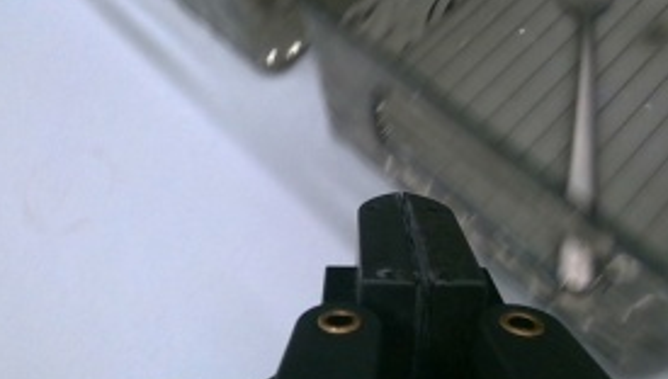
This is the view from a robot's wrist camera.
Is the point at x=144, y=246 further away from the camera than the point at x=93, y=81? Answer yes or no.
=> no
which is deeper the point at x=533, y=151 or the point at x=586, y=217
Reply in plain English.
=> Of the point at x=533, y=151 and the point at x=586, y=217, the more distant from the viewpoint is the point at x=533, y=151.
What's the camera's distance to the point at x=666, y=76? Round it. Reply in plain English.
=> The point at x=666, y=76 appears at a camera distance of 0.21 meters.
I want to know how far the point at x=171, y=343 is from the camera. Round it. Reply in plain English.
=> From where the picture was taken, the point at x=171, y=343 is about 0.19 meters away.
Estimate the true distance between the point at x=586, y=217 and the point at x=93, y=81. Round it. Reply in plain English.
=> The distance of the point at x=586, y=217 from the point at x=93, y=81 is about 0.22 meters.
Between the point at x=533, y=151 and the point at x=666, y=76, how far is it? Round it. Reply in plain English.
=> The Euclidean distance from the point at x=666, y=76 to the point at x=533, y=151 measures 0.07 meters.
